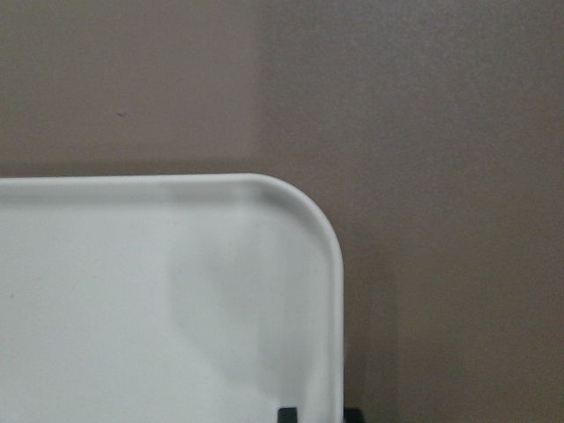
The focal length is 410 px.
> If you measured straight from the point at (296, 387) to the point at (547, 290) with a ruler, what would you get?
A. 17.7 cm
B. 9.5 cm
B
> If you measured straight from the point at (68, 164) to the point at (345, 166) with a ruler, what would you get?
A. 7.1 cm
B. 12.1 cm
B
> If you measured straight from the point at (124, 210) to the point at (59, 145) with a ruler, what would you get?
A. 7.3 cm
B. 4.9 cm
B
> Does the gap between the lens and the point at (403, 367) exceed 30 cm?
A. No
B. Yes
A
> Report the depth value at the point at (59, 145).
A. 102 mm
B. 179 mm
B
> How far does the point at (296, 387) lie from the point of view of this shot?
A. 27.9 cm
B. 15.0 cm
B
